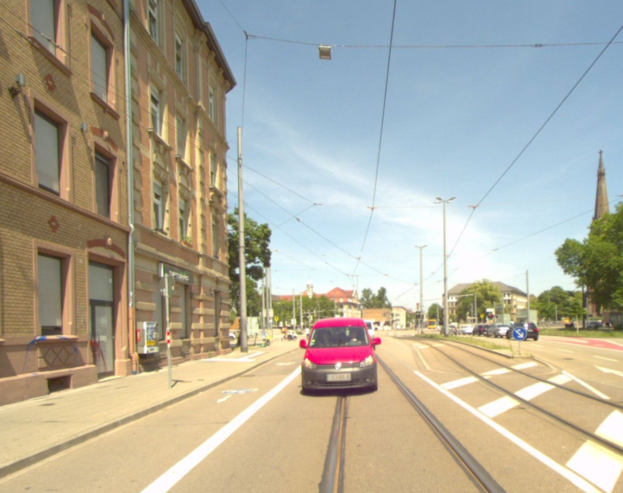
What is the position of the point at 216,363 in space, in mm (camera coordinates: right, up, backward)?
(-3940, -5019, -17949)

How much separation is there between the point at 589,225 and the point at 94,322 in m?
81.2

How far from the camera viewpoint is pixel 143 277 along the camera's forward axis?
15.1 m

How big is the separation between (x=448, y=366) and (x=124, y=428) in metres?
11.0

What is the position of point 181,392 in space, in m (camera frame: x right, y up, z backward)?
(-3.25, -3.74, -10.75)

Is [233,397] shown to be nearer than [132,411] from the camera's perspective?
No

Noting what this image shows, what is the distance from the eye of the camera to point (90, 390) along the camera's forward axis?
1124 centimetres

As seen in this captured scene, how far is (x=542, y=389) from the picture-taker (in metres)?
8.80

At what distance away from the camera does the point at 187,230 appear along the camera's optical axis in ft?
64.2

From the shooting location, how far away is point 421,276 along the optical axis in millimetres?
64390

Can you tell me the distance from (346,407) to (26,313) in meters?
7.13

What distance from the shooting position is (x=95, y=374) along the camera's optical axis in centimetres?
1180

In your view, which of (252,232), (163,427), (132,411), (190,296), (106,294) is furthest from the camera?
(252,232)

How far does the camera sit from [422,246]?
65.5 m

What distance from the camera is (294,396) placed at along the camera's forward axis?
9.76 metres

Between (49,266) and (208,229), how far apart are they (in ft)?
35.7

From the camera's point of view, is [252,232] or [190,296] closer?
[190,296]

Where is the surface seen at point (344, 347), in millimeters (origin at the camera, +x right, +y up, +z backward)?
(903, -2681, -10861)

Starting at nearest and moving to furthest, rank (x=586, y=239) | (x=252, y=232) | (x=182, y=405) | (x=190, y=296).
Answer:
(x=182, y=405) → (x=190, y=296) → (x=252, y=232) → (x=586, y=239)

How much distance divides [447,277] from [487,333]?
9375mm

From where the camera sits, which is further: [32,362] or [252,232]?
[252,232]

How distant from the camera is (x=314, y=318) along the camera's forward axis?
53895mm

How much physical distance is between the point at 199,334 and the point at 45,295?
9.39 m
